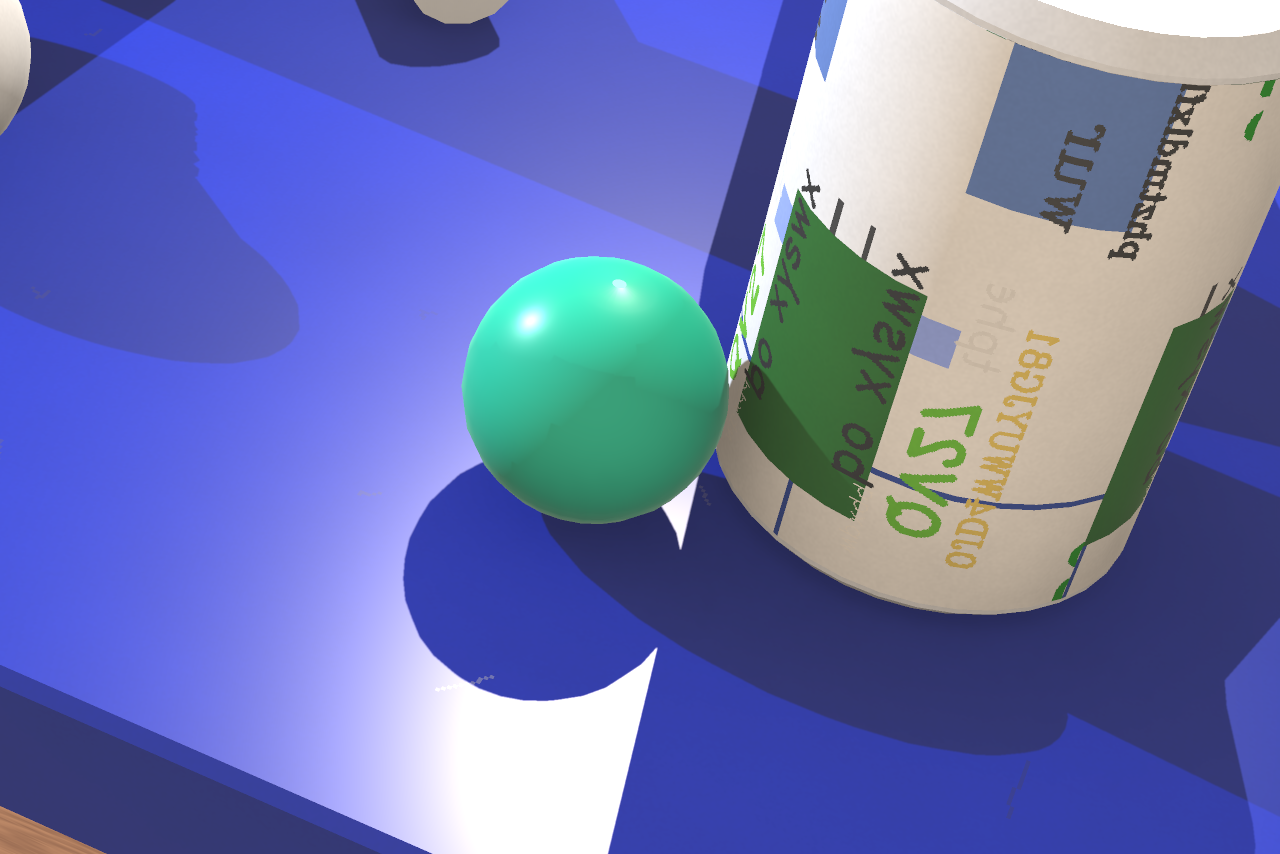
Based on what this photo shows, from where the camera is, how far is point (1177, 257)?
13.37 inches

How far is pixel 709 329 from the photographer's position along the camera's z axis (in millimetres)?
373

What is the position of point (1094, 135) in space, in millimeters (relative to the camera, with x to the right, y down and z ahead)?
(62, -40, 323)

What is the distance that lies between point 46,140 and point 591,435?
0.14 m

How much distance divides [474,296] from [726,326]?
0.153ft

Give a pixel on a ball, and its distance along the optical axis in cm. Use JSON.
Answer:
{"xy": [595, 390], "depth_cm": 35.8}

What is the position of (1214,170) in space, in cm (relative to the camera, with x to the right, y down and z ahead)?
(8.0, -3.6, 33.0)

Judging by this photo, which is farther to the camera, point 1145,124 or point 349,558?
point 349,558

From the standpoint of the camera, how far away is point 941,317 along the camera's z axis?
34.6cm

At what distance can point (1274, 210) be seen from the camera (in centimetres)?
50.3

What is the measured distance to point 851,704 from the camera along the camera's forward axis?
1.201ft

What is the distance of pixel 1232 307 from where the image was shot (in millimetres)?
471

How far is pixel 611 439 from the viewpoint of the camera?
1.179 ft

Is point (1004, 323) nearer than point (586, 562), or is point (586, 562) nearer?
point (1004, 323)

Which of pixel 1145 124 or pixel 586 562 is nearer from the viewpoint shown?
pixel 1145 124

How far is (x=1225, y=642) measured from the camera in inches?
15.49

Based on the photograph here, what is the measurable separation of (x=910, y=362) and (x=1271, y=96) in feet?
0.21

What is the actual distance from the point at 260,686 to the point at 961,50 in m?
0.14
